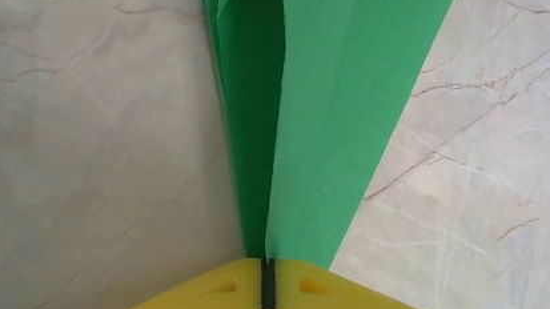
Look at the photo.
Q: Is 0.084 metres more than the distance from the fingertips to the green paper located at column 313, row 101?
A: Yes
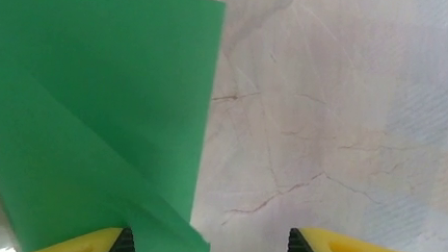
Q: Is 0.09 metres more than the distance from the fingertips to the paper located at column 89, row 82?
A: Yes
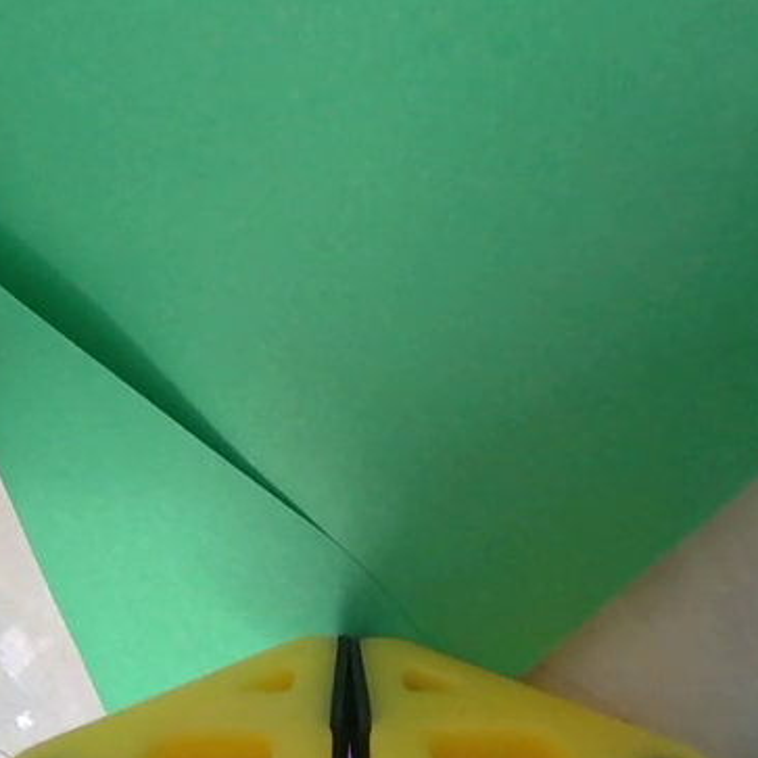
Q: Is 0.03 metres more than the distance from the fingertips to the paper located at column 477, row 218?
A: No
